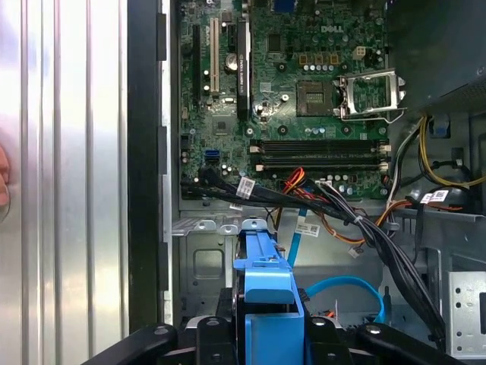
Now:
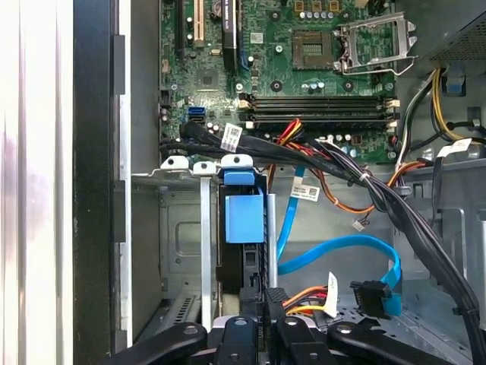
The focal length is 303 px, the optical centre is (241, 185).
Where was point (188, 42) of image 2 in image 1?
[205, 92]
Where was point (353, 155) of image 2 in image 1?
[349, 193]
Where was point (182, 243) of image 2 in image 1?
[199, 268]
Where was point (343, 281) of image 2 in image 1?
[340, 301]
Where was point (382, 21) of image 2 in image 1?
[376, 75]
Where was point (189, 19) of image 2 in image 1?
[206, 72]
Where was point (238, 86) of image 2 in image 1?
[249, 130]
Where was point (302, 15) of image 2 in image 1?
[306, 68]
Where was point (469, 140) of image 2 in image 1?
[446, 191]
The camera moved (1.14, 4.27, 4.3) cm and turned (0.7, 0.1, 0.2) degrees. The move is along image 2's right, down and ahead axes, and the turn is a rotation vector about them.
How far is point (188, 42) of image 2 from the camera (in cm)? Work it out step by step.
Match in image 1: (205, 92)
Lens distortion: small
Corrected for the turn = (205, 92) rotated by (-0.7, -0.1, -0.2) degrees = (204, 96)
Parallax in y = 96 − 42 = 54 px
Pixels from centre = 96 − 185 = -89 px
Depth = (focal length × move down − pixels from centre × move ahead) ÷ parallax = (303 × 4.27 − (-89) × 4.3) ÷ 54 = (1293.81 − (-382.7)) ÷ 54 = 1676.51 ÷ 54 = 31.0 cm
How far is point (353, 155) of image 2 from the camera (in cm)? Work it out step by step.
Match in image 1: (349, 193)
Lens distortion: small
Corrected for the turn = (349, 193) rotated by (-0.7, -0.1, -0.2) degrees = (348, 196)
Parallax in y = 196 − 155 = 41 px
Pixels from centre = 196 − 185 = 11 px
Depth = (focal length × move down − pixels from centre × move ahead) ÷ parallax = (303 × 4.27 − 11 × 4.3) ÷ 41 = (1293.81 − 47.3) ÷ 41 = 1246.51 ÷ 41 = 30.4 cm
